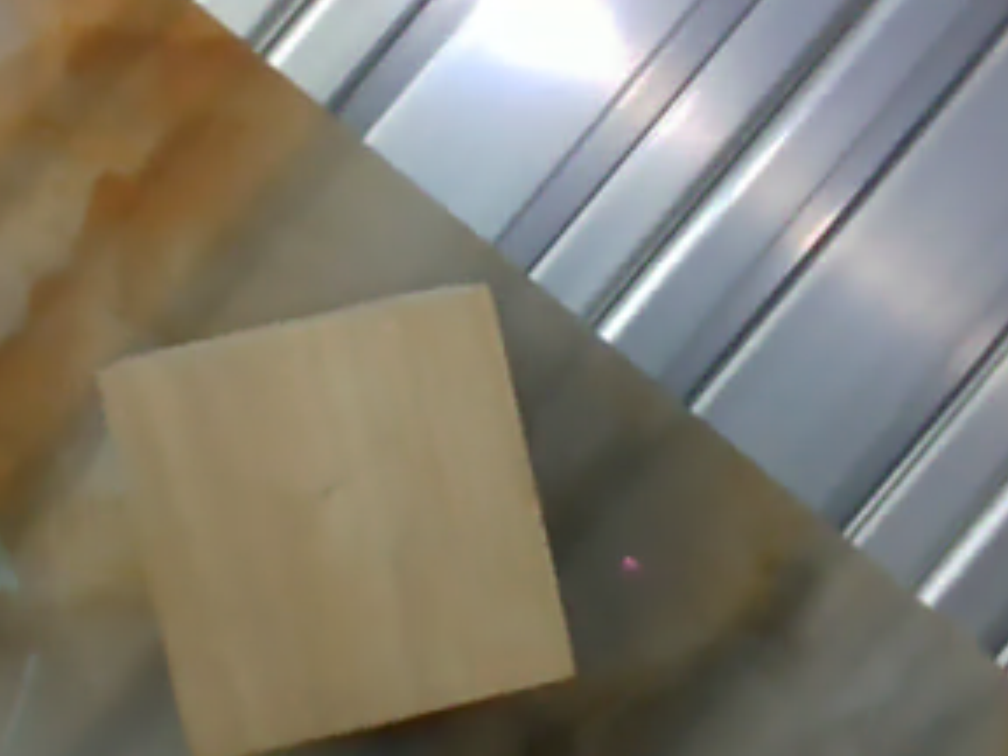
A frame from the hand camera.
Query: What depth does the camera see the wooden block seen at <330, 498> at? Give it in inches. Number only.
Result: 9.1
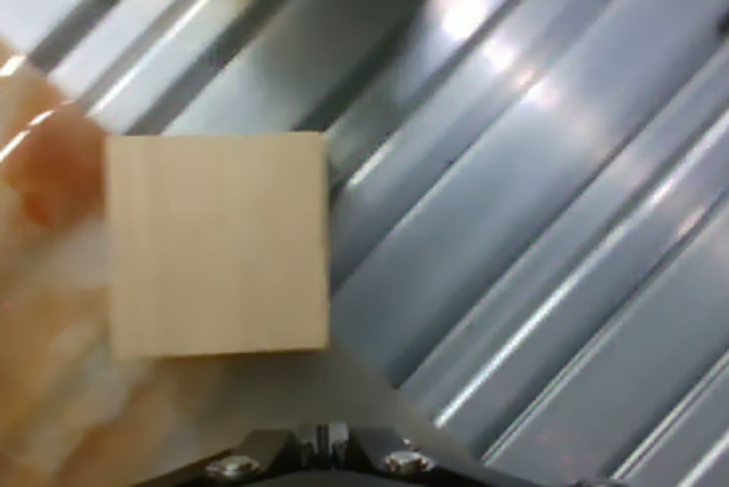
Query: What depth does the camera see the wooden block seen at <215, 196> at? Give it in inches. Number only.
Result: 9.5
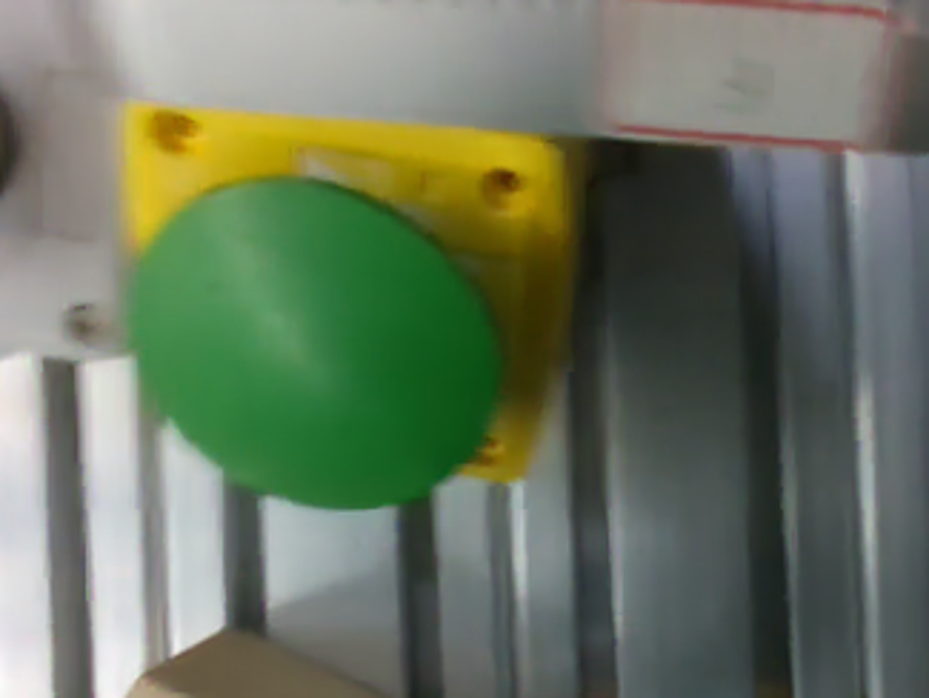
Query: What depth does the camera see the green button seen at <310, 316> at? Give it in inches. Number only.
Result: 7.6
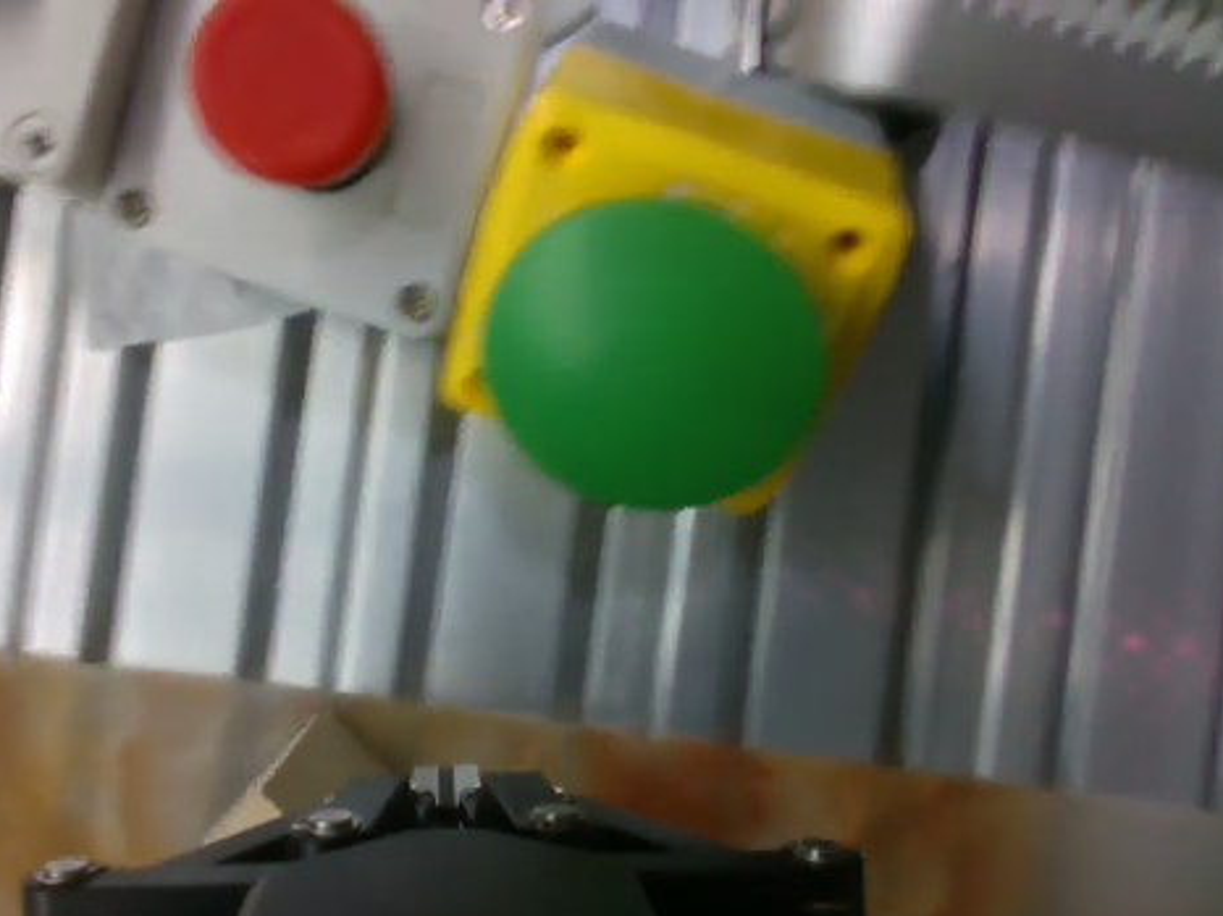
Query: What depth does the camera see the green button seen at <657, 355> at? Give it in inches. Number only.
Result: 7.8
